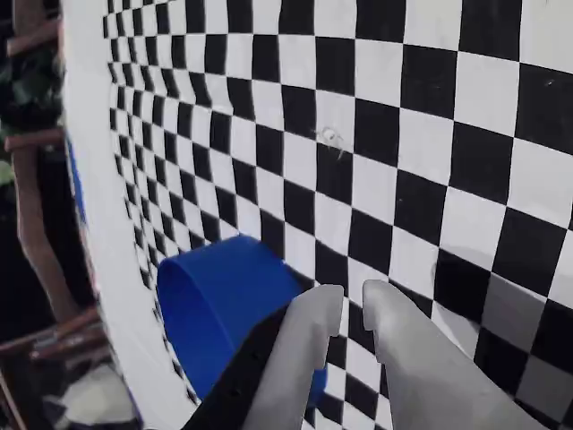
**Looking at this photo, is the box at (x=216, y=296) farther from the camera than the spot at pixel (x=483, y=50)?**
yes

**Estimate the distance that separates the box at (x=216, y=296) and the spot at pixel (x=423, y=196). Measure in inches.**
3.8 in

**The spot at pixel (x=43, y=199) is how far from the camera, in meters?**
0.754 m

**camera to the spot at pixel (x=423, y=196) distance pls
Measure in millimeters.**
150 mm

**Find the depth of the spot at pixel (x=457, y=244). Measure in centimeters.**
14.3 cm

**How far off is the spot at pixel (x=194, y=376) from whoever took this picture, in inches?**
10.5 in

